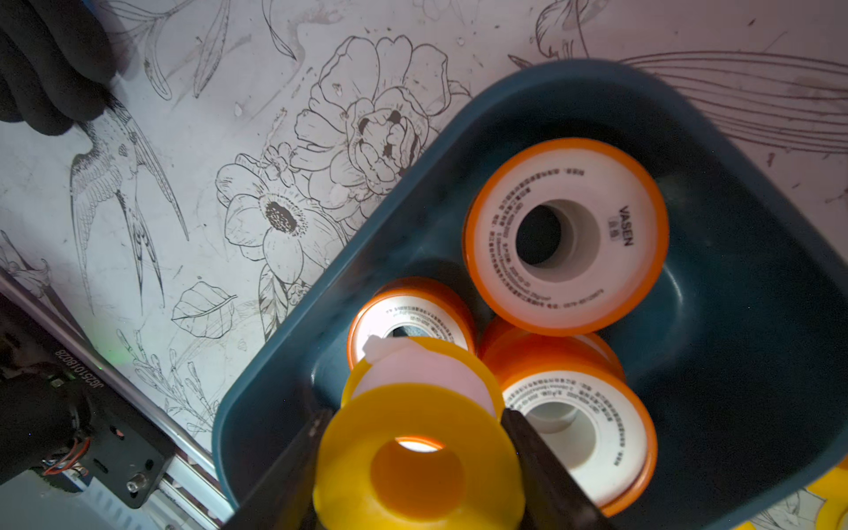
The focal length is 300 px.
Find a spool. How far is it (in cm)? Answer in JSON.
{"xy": [566, 295], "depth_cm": 12.0}
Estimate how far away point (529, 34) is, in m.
0.149
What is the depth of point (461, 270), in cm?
17.1
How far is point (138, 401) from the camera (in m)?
0.236
